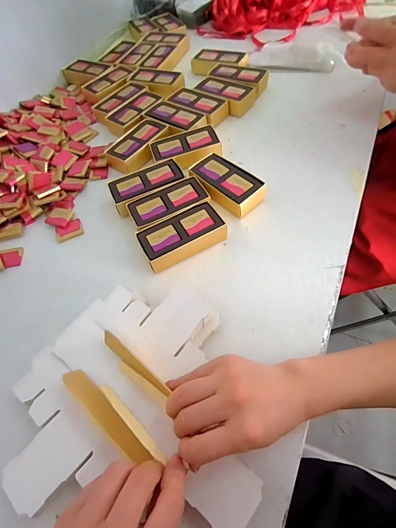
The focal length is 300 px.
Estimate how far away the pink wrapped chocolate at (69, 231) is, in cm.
46.9
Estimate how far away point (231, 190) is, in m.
0.445
